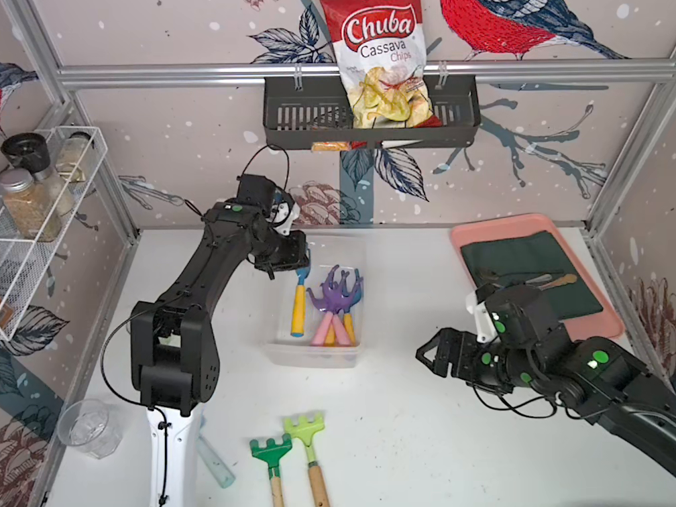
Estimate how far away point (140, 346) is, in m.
0.59
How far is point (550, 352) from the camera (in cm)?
55.7
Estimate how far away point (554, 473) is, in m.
0.85
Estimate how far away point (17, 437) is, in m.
0.86
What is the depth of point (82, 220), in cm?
108.1
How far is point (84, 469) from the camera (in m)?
0.87
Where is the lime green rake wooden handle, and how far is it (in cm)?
(306, 429), 90.3 cm
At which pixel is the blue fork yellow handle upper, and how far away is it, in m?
(350, 302), 1.049 m
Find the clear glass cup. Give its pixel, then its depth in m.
(90, 426), 0.895 m
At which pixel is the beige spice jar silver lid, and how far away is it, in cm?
(33, 202), 73.0 cm
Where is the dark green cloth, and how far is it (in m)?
(534, 262), 1.151 m
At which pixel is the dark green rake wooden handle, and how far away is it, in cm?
(272, 453), 86.9 cm
